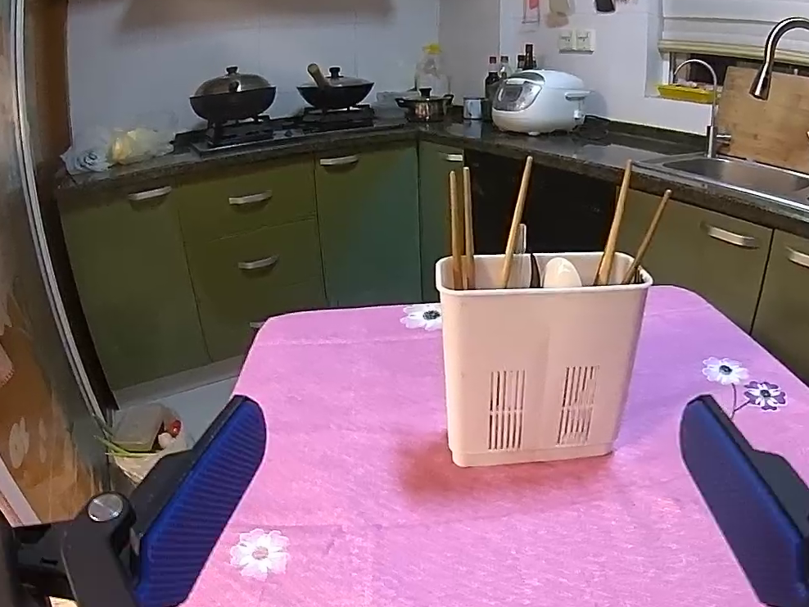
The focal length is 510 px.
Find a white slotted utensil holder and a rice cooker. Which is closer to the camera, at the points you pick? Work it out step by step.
White slotted utensil holder: at (542, 368), depth ≈ 34.9 cm
Rice cooker: at (538, 101), depth ≈ 154.1 cm
Depths: 34.9 < 154.1
Closer: white slotted utensil holder
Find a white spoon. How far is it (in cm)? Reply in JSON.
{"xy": [558, 271], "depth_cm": 33.7}
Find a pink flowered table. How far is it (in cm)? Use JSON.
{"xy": [394, 585], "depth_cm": 27.2}
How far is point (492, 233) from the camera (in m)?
1.595
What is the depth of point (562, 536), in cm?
31.0
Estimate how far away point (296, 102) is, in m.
2.010
